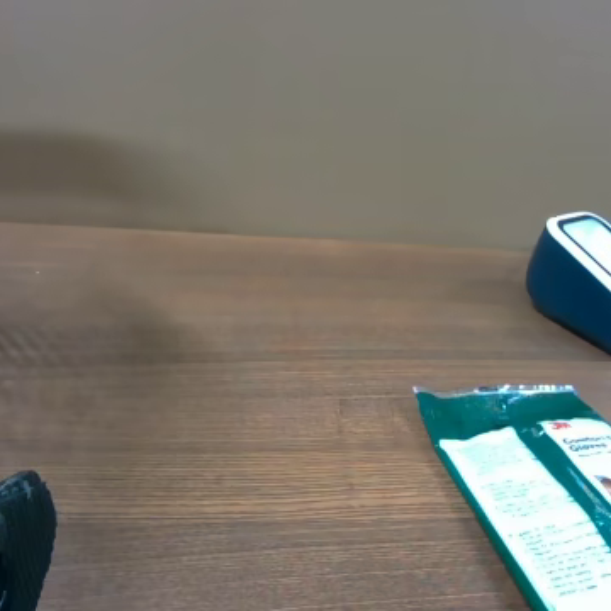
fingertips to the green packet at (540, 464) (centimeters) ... 27.0
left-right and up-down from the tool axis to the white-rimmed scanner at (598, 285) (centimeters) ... 21.8 to the right, 11.7 down
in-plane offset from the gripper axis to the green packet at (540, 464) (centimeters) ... 12.0 to the right, 15.7 down
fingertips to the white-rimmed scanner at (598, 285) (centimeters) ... 43.3
